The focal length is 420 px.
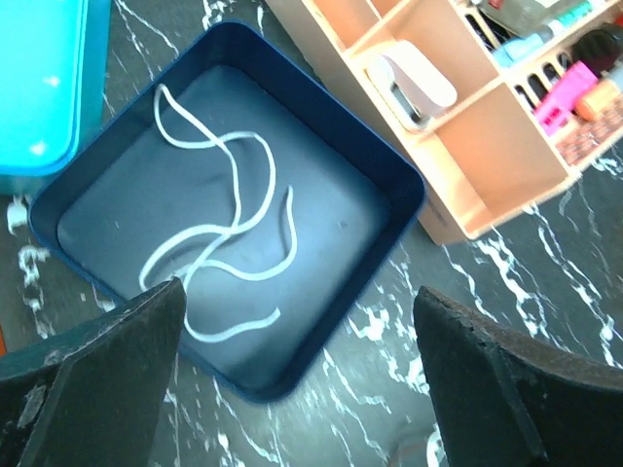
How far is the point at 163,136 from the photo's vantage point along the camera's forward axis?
0.983 ft

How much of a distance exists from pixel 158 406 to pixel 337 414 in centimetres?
21.0

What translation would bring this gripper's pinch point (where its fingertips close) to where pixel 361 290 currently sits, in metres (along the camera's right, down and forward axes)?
(0.038, 0.018, 0.126)

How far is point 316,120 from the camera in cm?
31.2

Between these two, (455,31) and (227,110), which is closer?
(455,31)

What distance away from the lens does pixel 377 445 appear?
30.8cm

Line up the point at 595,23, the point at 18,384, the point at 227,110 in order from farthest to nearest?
the point at 595,23 > the point at 227,110 > the point at 18,384

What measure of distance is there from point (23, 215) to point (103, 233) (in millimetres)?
51

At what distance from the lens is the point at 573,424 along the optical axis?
0.061 metres

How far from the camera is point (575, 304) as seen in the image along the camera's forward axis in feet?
1.236

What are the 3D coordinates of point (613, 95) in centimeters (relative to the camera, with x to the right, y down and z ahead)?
(28.1, -12.8, 39.3)

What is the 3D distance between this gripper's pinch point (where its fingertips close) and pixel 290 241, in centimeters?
16.4

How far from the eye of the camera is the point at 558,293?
37.3cm

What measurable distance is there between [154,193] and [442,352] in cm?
23.6

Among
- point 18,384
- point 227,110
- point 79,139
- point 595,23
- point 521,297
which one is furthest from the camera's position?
point 595,23

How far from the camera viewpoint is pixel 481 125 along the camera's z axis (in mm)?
317

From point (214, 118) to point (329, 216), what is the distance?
0.113 metres

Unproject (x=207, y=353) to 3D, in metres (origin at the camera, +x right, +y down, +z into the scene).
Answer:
(-0.070, 0.082, 0.283)

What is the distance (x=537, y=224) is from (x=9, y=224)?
414 mm

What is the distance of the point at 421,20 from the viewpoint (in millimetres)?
298

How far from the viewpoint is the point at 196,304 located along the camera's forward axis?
0.941 feet

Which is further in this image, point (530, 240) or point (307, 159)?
point (530, 240)

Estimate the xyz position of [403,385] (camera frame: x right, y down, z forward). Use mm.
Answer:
(70, 116, 321)

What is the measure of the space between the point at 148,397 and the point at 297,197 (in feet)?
0.723

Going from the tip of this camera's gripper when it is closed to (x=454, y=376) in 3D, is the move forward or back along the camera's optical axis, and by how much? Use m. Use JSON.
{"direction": "back", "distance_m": 0.041}

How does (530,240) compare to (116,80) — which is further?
(530,240)

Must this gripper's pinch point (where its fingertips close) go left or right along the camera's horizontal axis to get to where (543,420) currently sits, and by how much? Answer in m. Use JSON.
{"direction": "right", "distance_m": 0.044}
